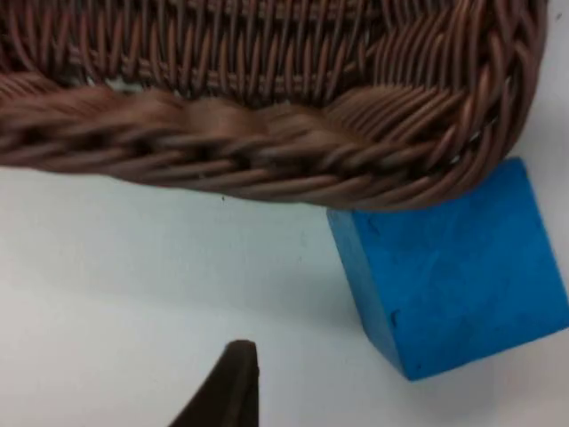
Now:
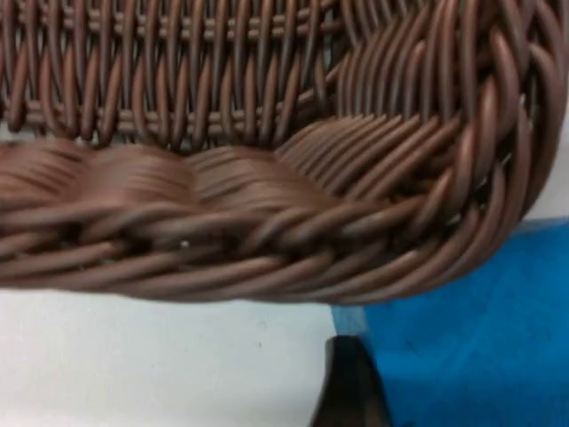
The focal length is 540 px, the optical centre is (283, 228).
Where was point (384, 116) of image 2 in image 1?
[410, 86]
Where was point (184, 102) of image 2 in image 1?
[257, 67]
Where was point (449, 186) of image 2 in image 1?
[454, 135]
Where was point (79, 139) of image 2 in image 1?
[177, 92]
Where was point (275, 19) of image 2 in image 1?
[330, 6]
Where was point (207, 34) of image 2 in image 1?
[278, 15]
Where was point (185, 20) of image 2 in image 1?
[261, 3]
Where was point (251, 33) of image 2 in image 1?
[311, 16]
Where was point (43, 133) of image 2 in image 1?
[148, 86]
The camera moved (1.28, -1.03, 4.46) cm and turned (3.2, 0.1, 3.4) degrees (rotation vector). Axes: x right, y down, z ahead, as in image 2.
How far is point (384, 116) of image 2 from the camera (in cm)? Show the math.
Same point in image 1: (410, 86)
Lens distortion: small
Without the rotation = (410, 86) rotated by (-3.2, -0.1, -3.4) degrees = (400, 111)
Shift in x = 400 − 384 = 16 px
Pixels from centre = 400 − 283 = 117 px
Depth = (focal length × move right − pixels from centre × move ahead) / shift = (540 × 1.28 − 117 × 4.46) / 16 = (691.2 − 521.82) / 16 = 169.38 / 16 = 10.6 cm
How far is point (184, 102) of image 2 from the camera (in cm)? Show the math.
Same point in image 1: (257, 67)
Lens distortion: small
Without the rotation = (257, 67) rotated by (-3.2, -0.1, -3.4) degrees = (248, 101)
Shift in x = 248 − 184 = 64 px
Pixels from centre = 248 − 283 = -35 px
Depth = (focal length × move right − pixels from centre × move ahead) / shift = (540 × 1.28 − (-35) × 4.46) / 64 = (691.2 − (-156.1)) / 64 = 847.3 / 64 = 13.2 cm
